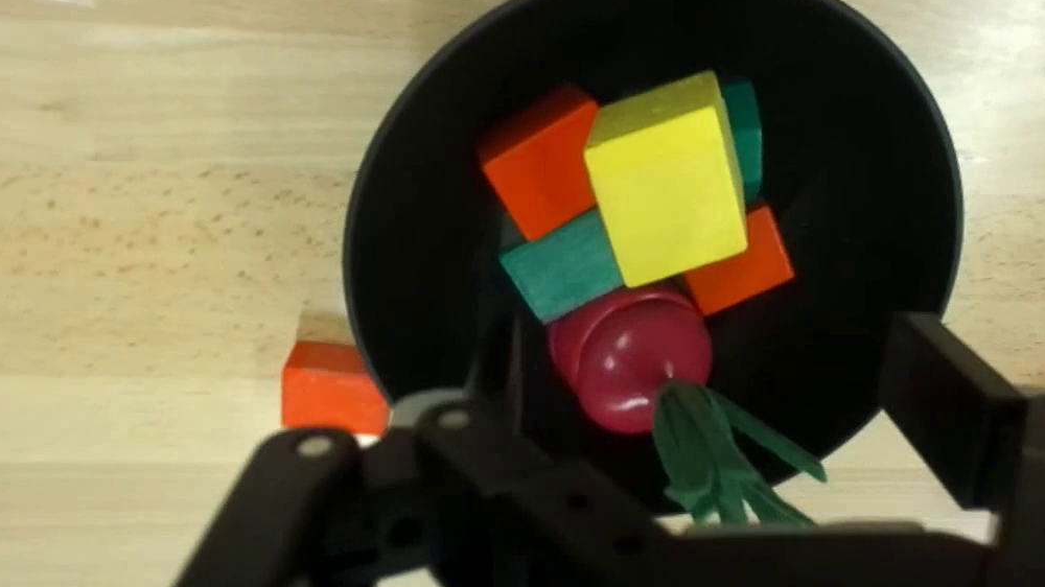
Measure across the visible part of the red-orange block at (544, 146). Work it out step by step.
Real size ~ 3.4 cm
Endpoints: (523, 111), (584, 211)
Size in pixels = sqrt((584 - 523)**2 + (211 - 111)**2) = 117 px
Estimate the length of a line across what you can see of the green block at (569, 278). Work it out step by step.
Real size ~ 2.4 cm
Endpoints: (548, 234), (582, 304)
Size in pixels = sqrt((582 - 548)**2 + (304 - 234)**2) = 78 px
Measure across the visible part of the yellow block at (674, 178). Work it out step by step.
Real size ~ 3.7 cm
Endpoints: (598, 203), (736, 158)
Size in pixels = sqrt((736 - 598)**2 + (203 - 158)**2) = 145 px
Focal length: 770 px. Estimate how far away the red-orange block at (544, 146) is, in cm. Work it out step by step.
Distance = focal length * real size / size in pixels = 770 * 3.4 / 117 = 22.4 cm
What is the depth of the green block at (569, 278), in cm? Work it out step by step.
Distance = focal length * real size / size in pixels = 770 * 2.4 / 78 = 23.7 cm
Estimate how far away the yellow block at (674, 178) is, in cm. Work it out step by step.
Distance = focal length * real size / size in pixels = 770 * 3.7 / 145 = 19.6 cm
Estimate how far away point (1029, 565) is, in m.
0.078
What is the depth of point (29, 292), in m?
0.269
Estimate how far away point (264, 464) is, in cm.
10.4
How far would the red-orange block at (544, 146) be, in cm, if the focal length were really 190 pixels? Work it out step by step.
Distance = focal length * real size / size in pixels = 190 * 3.4 / 117 = 5.5 cm
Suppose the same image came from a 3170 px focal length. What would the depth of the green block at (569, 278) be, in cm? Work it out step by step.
Distance = focal length * real size / size in pixels = 3170 * 2.4 / 78 = 97.5 cm
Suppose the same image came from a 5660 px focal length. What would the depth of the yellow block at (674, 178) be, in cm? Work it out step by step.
Distance = focal length * real size / size in pixels = 5660 * 3.7 / 145 = 144.4 cm
